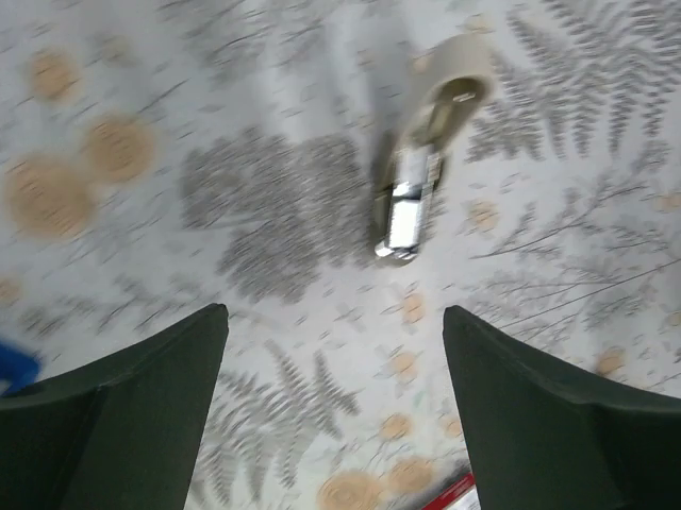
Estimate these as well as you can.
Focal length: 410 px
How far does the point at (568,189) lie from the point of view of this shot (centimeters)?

22.0 centimeters.

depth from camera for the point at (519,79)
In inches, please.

7.9 inches.

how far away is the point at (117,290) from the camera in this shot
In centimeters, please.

20.7 centimeters.

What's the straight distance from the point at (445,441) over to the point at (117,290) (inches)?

8.2 inches.

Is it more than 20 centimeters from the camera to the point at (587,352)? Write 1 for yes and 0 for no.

1

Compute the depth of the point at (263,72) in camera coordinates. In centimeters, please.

18.8 centimeters.

